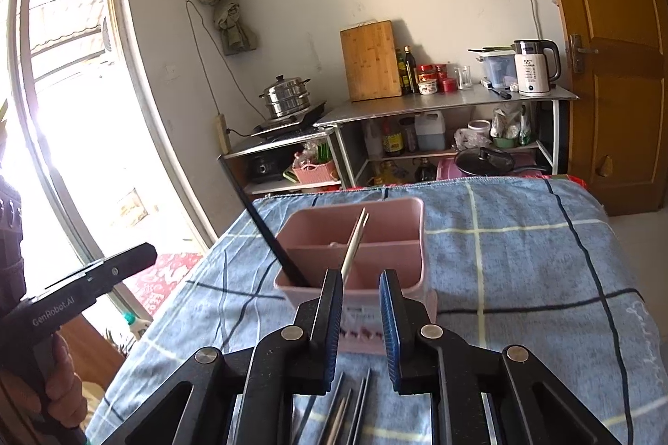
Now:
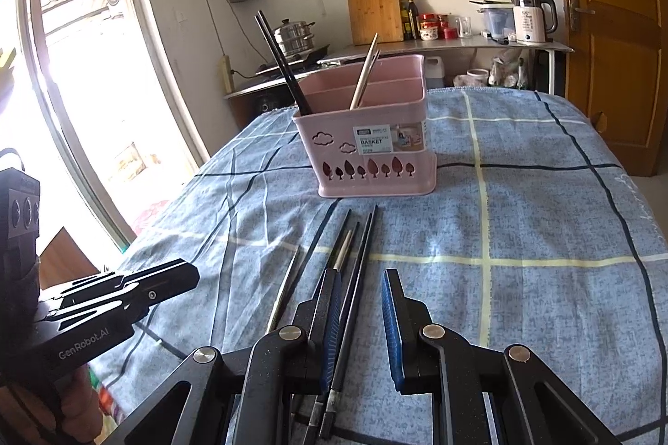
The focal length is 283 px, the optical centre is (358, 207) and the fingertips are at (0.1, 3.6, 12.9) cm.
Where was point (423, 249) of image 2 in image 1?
[414, 426]
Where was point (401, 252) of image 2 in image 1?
[393, 428]
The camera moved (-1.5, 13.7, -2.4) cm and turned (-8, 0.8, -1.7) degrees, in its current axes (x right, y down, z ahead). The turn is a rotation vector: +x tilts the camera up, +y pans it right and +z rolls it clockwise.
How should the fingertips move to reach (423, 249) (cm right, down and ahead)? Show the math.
Same point in image 1: (414, 426)
Lens distortion: too large to triangulate
Depth ≈ 25.3 cm
Right of the camera ≈ 5.9 cm
Down from the camera ≈ 3.9 cm
From the fingertips = (right, down, depth) − fingertips = (5.9, 3.9, 25.3) − (0.1, 3.6, 12.9) = (5.8, 0.3, 12.4) cm
Is that point where the fingertips would close? no
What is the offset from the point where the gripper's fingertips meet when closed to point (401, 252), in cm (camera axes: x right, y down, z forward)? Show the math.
Same point in image 1: (393, 428)
Lens distortion: too large to triangulate
Depth ≈ 25.6 cm
Right of the camera = (x − centre x) × depth / focal length = (401 − 358) × 25.6 / 283 = 3.9 cm
Down from the camera = (y − centre y) × depth / focal length = (252 − 207) × 25.6 / 283 = 4.1 cm
From the fingertips = (right, down, depth) − fingertips = (3.9, 4.1, 25.6) − (0.1, 3.6, 12.9) = (3.8, 0.5, 12.7) cm
Is that point where the fingertips would close? no
